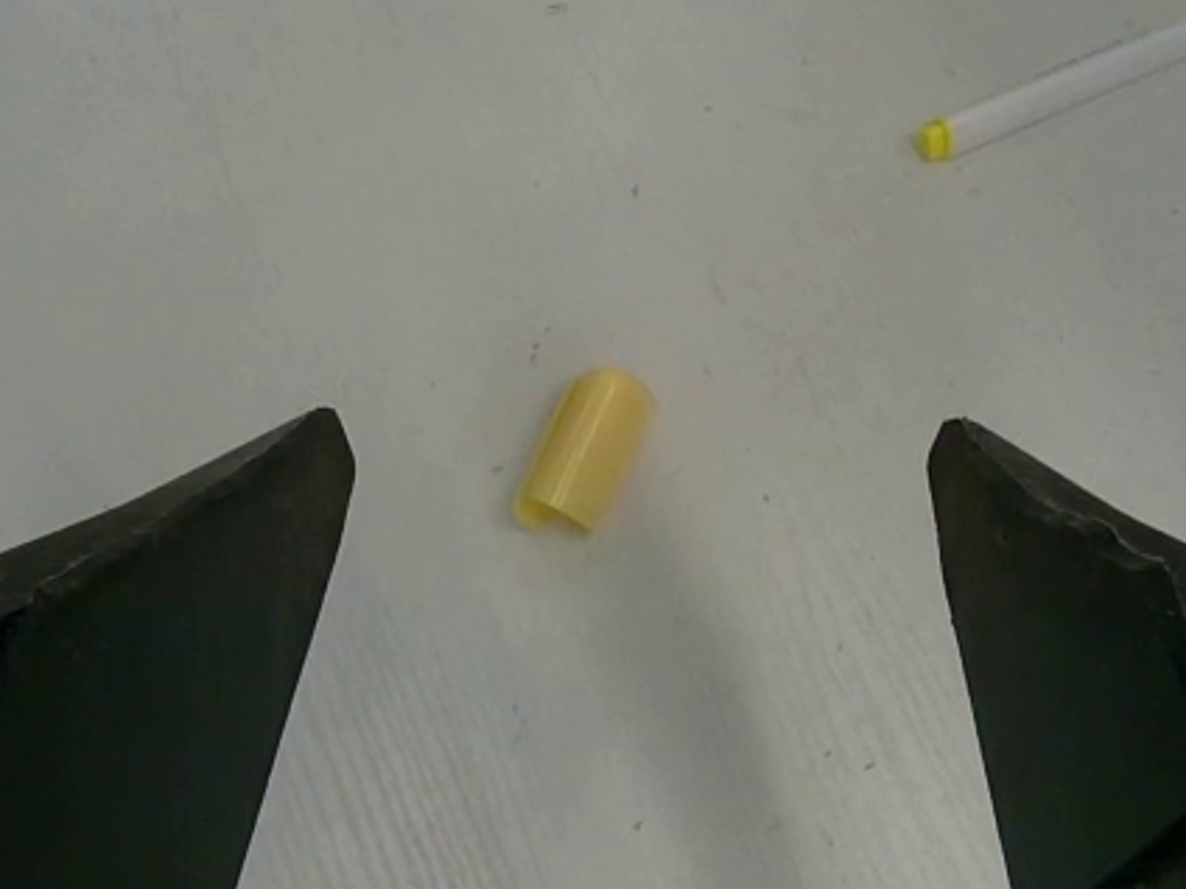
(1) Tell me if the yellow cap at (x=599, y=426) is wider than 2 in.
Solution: nope
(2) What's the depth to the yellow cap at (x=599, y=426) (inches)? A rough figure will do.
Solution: The distance between the lens and the yellow cap at (x=599, y=426) is 11 in.
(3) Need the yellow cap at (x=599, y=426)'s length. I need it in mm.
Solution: Measured end to end, the yellow cap at (x=599, y=426) is approximately 41 mm.
